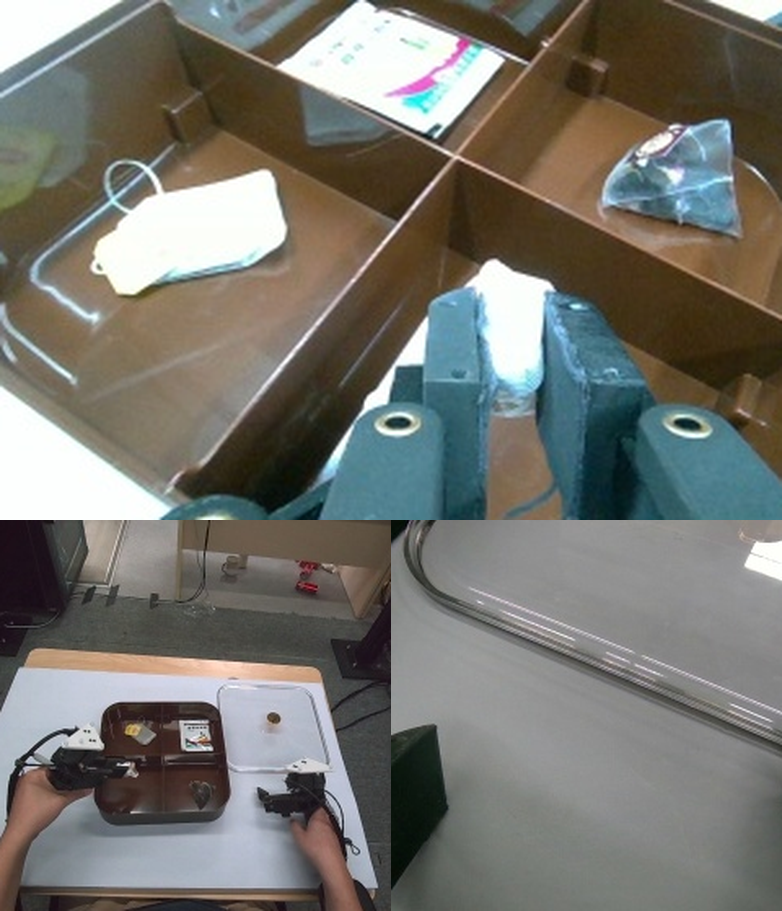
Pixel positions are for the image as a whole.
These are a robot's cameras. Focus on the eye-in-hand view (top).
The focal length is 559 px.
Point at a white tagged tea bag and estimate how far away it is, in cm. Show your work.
Position in the image: (194, 232)
Edge pixels: (116, 226), (283, 239)
Apparent size = sqrt((283 - 116)**2 + (239 - 226)**2) = 168 px
Actual size ~ 6.1 cm
Distance from the camera = focal length * actual size / apparent size = 559 * 6.1 / 168 = 20.3 cm
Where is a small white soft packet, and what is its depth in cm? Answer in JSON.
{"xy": [508, 336], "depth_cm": 10.1}
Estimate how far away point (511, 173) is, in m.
0.239
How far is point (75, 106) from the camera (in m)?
0.189
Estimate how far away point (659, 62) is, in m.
0.247
